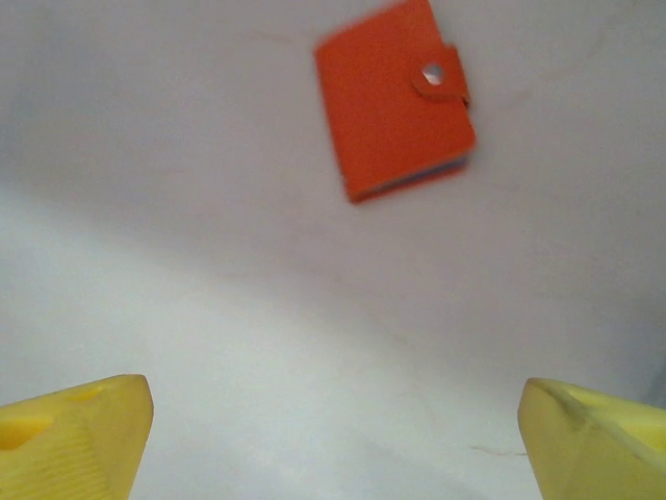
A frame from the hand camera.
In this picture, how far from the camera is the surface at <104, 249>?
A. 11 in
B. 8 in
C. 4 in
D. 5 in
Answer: A. 11 in
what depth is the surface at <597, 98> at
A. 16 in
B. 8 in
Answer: B. 8 in
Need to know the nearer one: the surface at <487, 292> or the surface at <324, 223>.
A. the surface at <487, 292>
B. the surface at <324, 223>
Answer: A. the surface at <487, 292>
